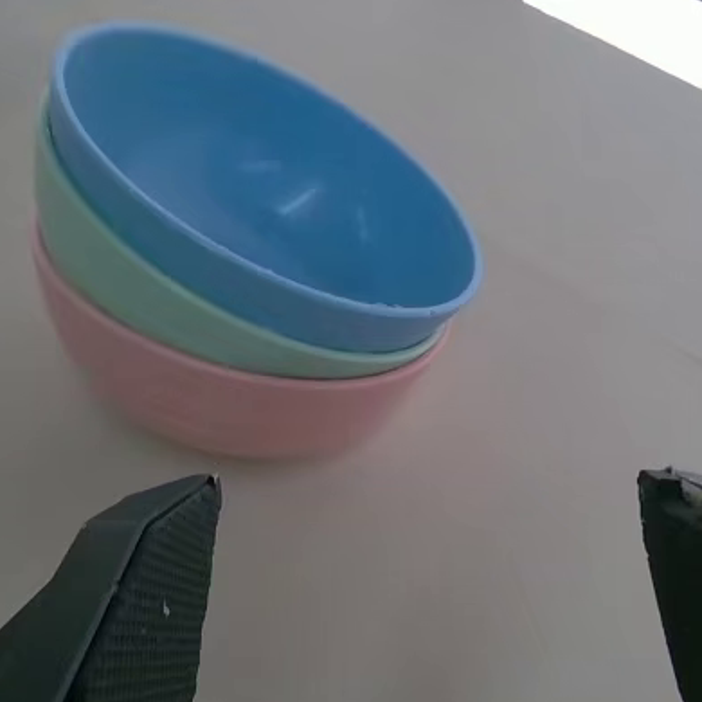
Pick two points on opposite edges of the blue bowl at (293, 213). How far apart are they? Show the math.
Real size ≈ 12.9 cm
Opposite edges: (55, 71), (455, 310)
Size in pixels = √((455 − 55)² + (310 − 71)²) = 466 px
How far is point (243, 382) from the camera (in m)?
0.194
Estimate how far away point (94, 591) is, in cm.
6.6
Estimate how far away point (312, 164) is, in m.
0.274
